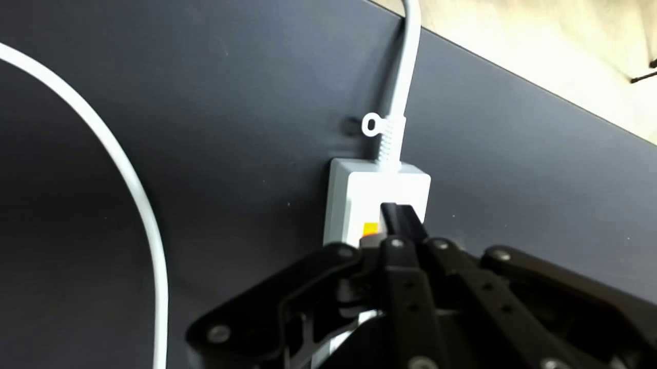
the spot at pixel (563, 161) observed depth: 287 millimetres
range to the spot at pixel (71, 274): 216 millimetres
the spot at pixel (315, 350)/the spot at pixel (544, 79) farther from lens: the spot at pixel (544, 79)
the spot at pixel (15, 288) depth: 210 millimetres
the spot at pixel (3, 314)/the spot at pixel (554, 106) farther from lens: the spot at pixel (554, 106)
